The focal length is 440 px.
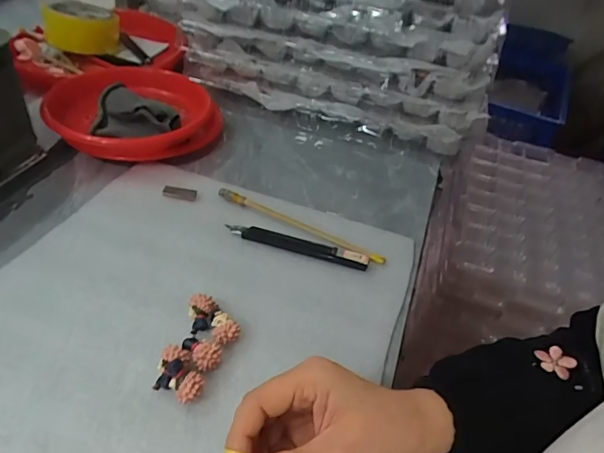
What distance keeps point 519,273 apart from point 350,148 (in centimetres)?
32.6

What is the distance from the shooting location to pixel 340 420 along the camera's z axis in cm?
23.1

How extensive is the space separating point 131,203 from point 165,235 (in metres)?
0.053

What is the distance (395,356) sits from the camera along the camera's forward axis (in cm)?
35.8

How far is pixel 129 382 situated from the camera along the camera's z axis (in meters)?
0.310

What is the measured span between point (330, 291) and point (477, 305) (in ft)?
1.264

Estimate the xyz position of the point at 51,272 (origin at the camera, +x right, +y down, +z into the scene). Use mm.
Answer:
(-209, 39, 371)

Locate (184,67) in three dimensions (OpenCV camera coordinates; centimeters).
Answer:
(-16.3, -22.0, 61.5)

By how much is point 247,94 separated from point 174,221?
0.789 ft

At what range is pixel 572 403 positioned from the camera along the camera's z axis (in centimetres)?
29.6

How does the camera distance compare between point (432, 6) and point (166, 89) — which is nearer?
point (432, 6)

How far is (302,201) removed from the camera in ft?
1.572

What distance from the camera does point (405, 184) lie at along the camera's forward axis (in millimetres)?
537

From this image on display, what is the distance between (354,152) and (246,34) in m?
0.203

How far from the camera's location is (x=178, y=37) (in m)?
0.622

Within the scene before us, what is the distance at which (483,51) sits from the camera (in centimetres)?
50.3

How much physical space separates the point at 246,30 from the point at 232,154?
0.561 ft

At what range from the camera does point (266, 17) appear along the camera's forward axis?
561 mm

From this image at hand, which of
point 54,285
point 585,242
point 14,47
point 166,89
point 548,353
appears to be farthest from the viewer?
point 585,242

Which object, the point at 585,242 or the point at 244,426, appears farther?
the point at 585,242

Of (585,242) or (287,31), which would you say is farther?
(585,242)

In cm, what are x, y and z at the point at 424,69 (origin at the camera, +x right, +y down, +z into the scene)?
(14.5, -18.5, 52.2)

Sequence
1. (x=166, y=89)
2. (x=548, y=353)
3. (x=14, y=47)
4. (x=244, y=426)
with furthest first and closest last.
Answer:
(x=14, y=47)
(x=166, y=89)
(x=548, y=353)
(x=244, y=426)
